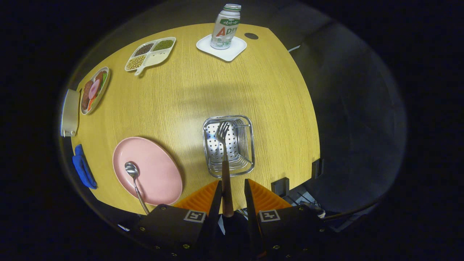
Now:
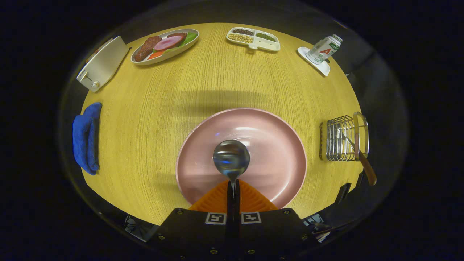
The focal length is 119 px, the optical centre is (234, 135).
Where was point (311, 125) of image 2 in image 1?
[192, 131]
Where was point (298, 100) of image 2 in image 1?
[176, 110]
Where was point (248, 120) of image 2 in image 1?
[134, 144]
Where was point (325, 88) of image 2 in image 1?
[225, 77]
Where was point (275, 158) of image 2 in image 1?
[158, 166]
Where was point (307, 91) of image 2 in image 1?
[190, 94]
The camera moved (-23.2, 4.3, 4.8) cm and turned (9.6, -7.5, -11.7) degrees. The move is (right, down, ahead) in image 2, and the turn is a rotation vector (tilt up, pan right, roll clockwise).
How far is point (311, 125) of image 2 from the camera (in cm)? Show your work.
Same point in image 1: (192, 131)
Lens distortion: too large to triangulate
Estimated depth ≈ 22.2 cm
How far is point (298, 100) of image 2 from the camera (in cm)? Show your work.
Same point in image 1: (176, 110)
Lens distortion: too large to triangulate
Estimated depth ≈ 22.7 cm
